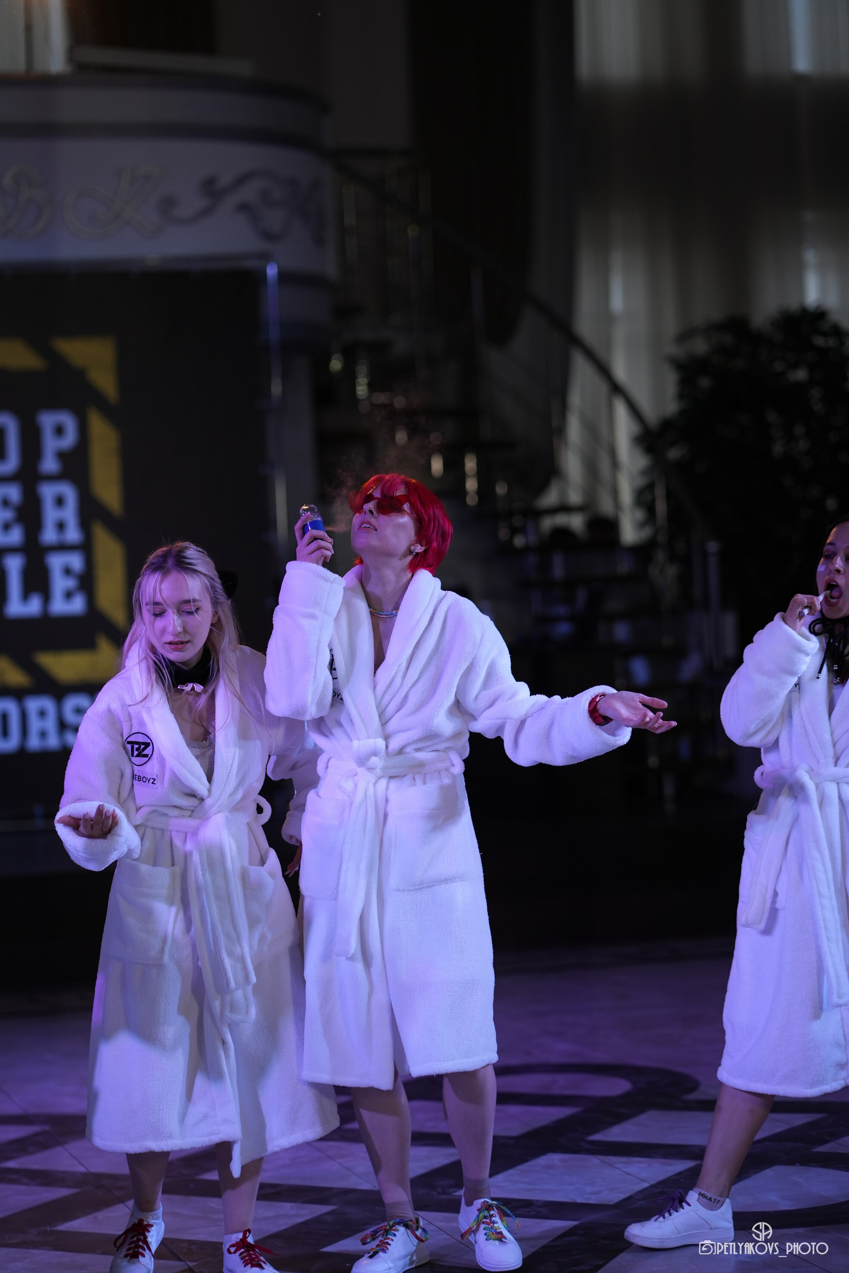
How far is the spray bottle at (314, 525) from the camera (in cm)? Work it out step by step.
Edges: (315, 505), (325, 562)
Actual size across the view ~ 12.0 cm
Size in pixels = sqrt((325 - 315)**2 + (562 - 505)**2) = 58 px
Focal length ~ 3000 px
Distance from the camera = focal length * actual size / size in pixels = 3000 * 12.0 / 58 = 620.7 cm
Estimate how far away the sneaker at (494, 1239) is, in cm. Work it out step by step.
Edges: (480, 1199), (498, 1272)
Actual size across the view ~ 16.5 cm
Size in pixels = sqrt((498 - 480)**2 + (1272 - 1199)**2) = 75 px
Distance from the camera = focal length * actual size / size in pixels = 3000 * 16.5 / 75 = 660.0 cm
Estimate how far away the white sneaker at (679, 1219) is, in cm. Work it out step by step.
Edges: (625, 1230), (732, 1217)
Actual size across the view ~ 23.6 cm
Size in pixels = sqrt((732 - 625)**2 + (1230 - 1217)**2) = 108 px
Distance from the camera = focal length * actual size / size in pixels = 3000 * 23.6 / 108 = 655.6 cm
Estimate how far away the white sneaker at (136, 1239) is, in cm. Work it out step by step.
Edges: (160, 1207), (149, 1272)
Actual size across the view ~ 14.4 cm
Size in pixels = sqrt((160 - 149)**2 + (1272 - 1207)**2) = 66 px
Distance from the camera = focal length * actual size / size in pixels = 3000 * 14.4 / 66 = 654.5 cm
